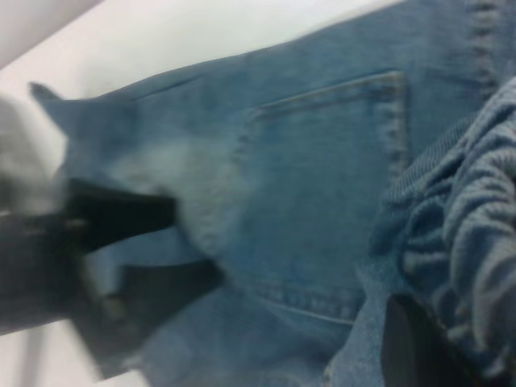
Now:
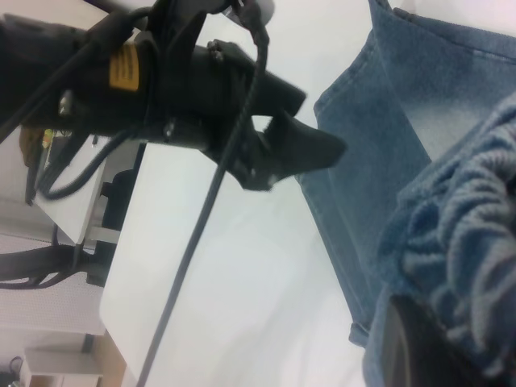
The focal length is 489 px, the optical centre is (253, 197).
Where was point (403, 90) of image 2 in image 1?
[106, 148]
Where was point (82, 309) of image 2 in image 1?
out of view
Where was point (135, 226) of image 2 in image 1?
out of view
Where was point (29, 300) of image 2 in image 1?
out of view
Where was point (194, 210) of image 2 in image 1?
out of view
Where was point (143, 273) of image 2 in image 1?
out of view
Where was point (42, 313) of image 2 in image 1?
out of view
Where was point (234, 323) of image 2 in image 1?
out of view
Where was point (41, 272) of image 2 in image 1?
out of view
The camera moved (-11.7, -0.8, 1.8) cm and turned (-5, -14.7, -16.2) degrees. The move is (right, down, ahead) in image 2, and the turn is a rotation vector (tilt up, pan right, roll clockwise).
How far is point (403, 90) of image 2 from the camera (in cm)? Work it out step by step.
Match in image 1: (106, 148)
Lens distortion: small
Without the rotation = (106, 148) rotated by (5, 14.7, 16.2) degrees = (258, 86)
Shift in x = 258 - 403 = -145 px
Pixels from centre = 258 - 253 = 5 px
Depth = (focal length × move right - pixels from centre × move ahead) / shift = (489 × (-11.7) - 5 × 1.8) / (-145) = (-5721.3 - 9) / (-145) = -5730.3 / (-145) = 39.5 cm
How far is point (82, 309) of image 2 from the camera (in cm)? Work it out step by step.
Match in image 1: out of view, so can't triangulate
Depth ≈ 348.4 cm
